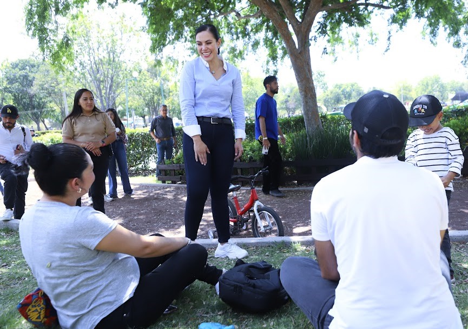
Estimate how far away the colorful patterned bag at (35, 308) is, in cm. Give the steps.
Edge pixels: (27, 294), (55, 328)
True size ≈ 26.7 cm
Apparent size = sqrt((55 - 27)^2 + (328 - 294)^2) = 44 px
Focal length ≈ 410 px
Distance from the camera = focal length * true size / apparent size = 410 * 26.7 / 44 = 248.8 cm
